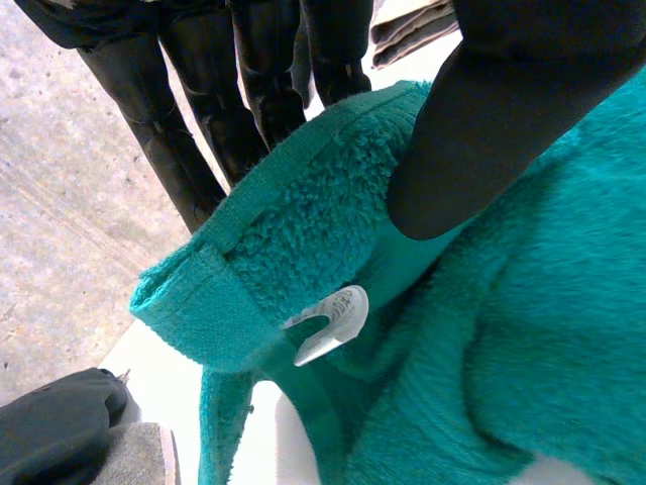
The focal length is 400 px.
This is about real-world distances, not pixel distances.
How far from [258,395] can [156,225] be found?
0.479 metres

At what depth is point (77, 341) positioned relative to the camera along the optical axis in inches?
23.15

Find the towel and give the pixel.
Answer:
(525, 334)

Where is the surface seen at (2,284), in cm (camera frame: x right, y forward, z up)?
(-43.9, 53.6, -5.3)

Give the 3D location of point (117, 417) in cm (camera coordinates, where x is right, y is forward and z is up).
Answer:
(-21.1, 40.1, -17.5)

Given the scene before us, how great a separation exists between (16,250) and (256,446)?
505 millimetres

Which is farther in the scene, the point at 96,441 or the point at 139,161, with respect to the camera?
the point at 139,161

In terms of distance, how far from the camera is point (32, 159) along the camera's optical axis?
1.848 ft

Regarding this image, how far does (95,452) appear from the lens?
29.4cm

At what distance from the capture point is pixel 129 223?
0.642 metres

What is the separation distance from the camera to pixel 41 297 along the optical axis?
0.563 m

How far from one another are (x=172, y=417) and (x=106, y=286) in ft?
1.191

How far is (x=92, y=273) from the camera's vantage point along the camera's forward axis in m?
0.606

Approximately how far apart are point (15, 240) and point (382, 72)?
0.595m

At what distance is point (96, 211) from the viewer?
0.613 m

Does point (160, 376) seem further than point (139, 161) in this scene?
No

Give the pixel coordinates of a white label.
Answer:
(333, 321)

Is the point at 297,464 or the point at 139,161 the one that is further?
the point at 139,161

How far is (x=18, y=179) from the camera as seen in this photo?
552 millimetres
